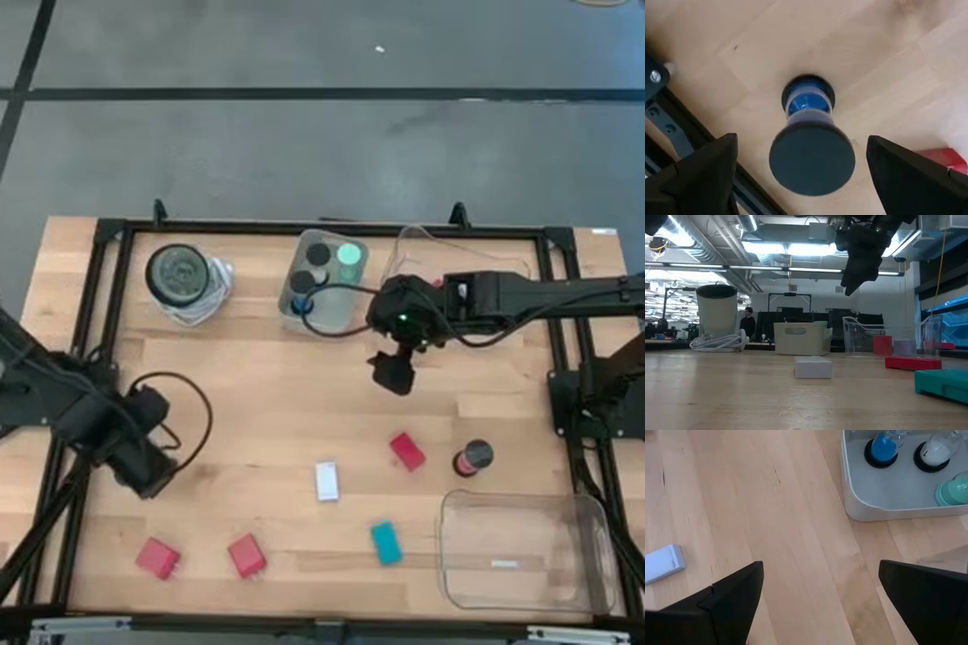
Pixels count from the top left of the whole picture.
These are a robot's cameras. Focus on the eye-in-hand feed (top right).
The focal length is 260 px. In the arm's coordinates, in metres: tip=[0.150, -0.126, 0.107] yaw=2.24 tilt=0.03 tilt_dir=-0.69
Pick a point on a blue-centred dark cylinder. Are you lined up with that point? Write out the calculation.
Blue-centred dark cylinder: pixel (810, 145)
Spot straight below the gripper: (798, 126)
Gap right in the picture: about 0.006 m
Gap up in the picture: about -0.011 m
Picture right, in the arm's axes = (cos(yaw), sin(yaw)) = (cos(2.24), sin(2.24)) = (-0.620, 0.784)
Picture up, in the arm's axes = (-sin(yaw), cos(yaw)) = (-0.784, -0.620)
Move = gap right * picture right + gap up * picture up = 0.006 * (-0.620, 0.784) + (-0.011) * (-0.784, -0.620) = (0.005, 0.012) m
Goal = tip + move = (0.150, -0.126) + (0.005, 0.012) = (0.155, -0.114) m
Distance to move = sqrt(0.005^2 + 0.012^2) = 0.013 m
Lined up (within 0.02 m)? 0.013 < 0.02, so yes
